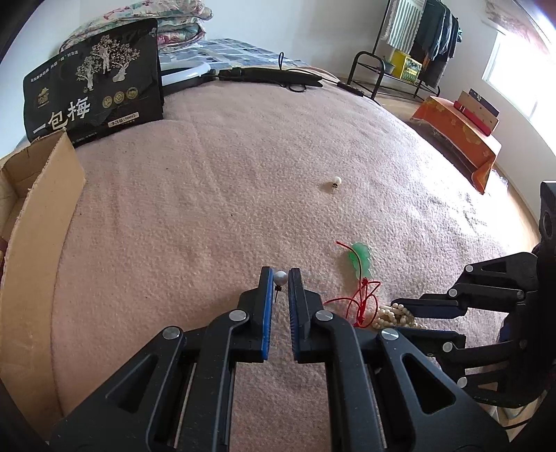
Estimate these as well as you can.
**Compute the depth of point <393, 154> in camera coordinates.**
Roughly 0.259 metres from the viewpoint.

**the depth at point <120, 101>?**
Around 0.188 metres.

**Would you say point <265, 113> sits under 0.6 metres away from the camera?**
Yes.

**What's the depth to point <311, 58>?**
Point <311, 58> sits about 1.477 metres away.

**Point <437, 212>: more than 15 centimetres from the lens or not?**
Yes.

